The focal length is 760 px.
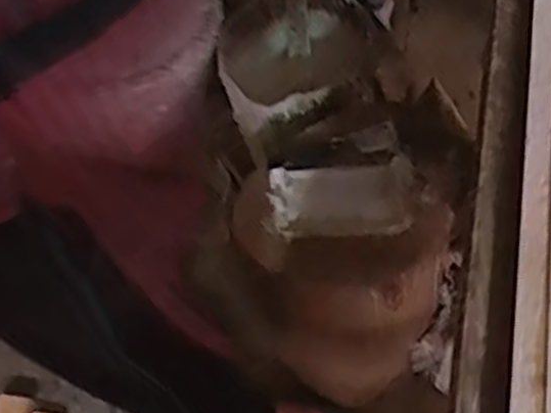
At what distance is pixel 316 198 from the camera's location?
1.09 metres

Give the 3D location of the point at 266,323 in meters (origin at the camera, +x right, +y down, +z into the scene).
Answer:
(-0.014, 0.173, 1.132)

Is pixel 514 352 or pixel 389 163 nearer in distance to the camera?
pixel 514 352

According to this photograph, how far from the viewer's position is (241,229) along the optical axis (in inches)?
42.21

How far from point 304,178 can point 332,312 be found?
0.20 metres

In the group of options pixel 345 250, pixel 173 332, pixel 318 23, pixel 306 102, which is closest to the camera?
pixel 173 332

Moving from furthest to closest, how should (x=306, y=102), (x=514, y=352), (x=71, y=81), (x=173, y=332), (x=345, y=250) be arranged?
(x=306, y=102) → (x=345, y=250) → (x=173, y=332) → (x=71, y=81) → (x=514, y=352)

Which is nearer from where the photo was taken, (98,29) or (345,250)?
(98,29)

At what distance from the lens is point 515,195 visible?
0.51 metres

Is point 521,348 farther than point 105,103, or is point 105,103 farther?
point 105,103

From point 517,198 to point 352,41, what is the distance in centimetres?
81.7

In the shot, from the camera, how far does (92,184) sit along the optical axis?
22.74 inches

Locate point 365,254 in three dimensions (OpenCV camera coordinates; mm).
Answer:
(123, 65, 1041)

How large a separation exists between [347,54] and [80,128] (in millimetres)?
809

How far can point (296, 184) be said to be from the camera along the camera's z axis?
110.8 centimetres

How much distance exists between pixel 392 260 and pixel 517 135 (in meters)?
0.52

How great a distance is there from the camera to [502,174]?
1.761ft

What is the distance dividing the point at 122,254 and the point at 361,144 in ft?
1.83

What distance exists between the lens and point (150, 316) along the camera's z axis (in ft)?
2.47

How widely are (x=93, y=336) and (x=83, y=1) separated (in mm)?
364

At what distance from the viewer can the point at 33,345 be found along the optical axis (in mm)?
768

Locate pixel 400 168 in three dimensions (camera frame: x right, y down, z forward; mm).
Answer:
(172, -53, 1044)

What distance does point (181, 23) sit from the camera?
599 millimetres
